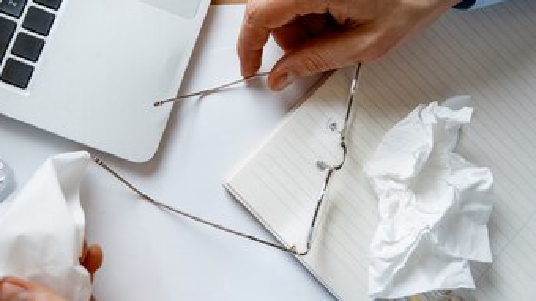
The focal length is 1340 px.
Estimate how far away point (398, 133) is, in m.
0.969
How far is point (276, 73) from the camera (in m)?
0.974
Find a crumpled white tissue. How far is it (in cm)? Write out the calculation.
Position in the image: (428, 204)
Edge pixels: (421, 290), (437, 101)
Span in pixels = √((437 - 421)² + (290 - 101)²) = 190 px
Actual span ≈ 13.5 cm
Depth = focal length × actual span / span in pixels = 1340 × 13.5 / 190 = 95.2 cm
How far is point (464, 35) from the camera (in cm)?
100.8
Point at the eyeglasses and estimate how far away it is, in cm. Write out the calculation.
Position in the image: (320, 164)
Edge pixels: (122, 183), (346, 152)
Span in pixels = √((346 - 122)² + (183 - 152)²) = 226 px
Actual span ≈ 16.6 cm
Depth = focal length × actual span / span in pixels = 1340 × 16.6 / 226 = 98.4 cm
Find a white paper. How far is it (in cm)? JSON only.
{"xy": [193, 185], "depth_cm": 98.0}
